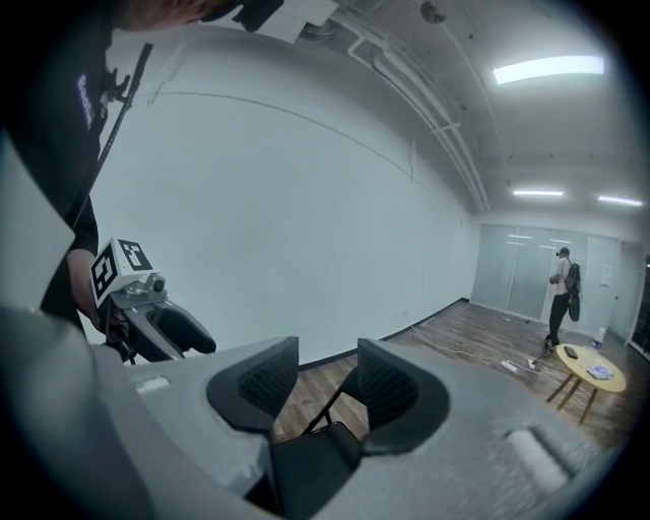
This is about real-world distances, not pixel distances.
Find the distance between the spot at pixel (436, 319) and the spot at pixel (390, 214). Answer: 2.355 m
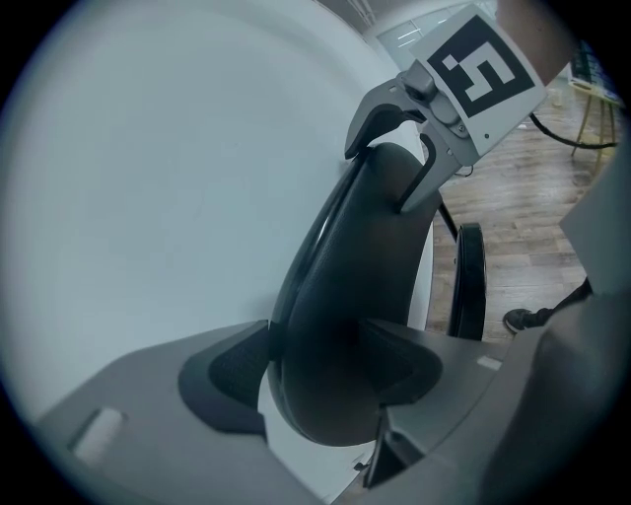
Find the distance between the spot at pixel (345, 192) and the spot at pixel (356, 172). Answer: 0.028 m
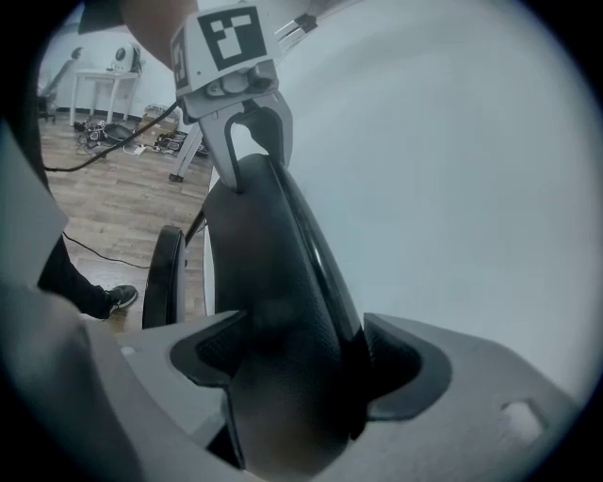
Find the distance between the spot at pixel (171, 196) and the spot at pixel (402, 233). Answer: 2.057 m
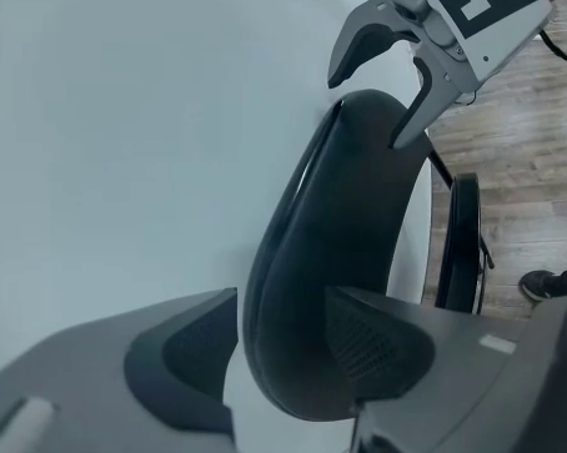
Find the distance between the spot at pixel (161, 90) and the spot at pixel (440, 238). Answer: 1.123 m
